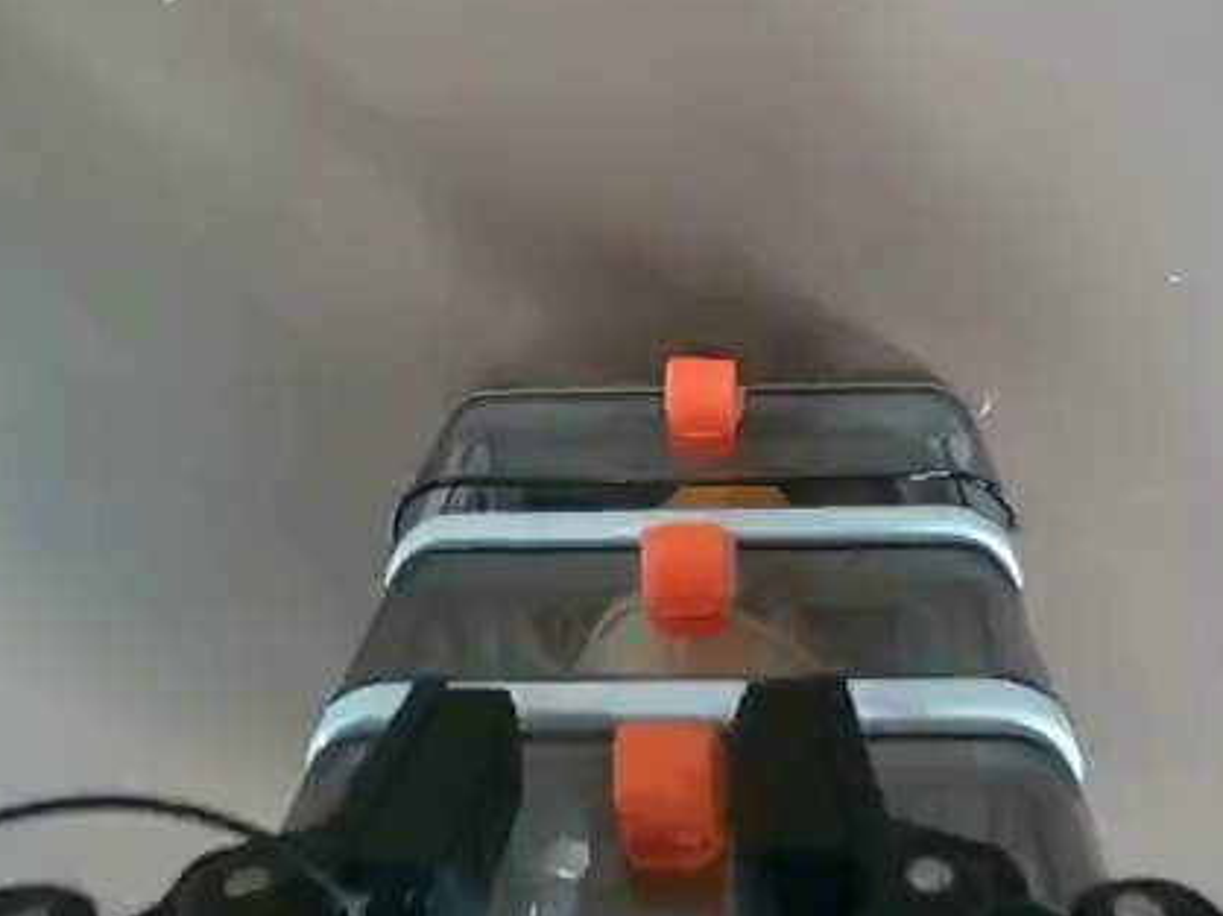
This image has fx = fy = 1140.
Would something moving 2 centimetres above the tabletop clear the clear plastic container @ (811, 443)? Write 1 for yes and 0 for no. 0
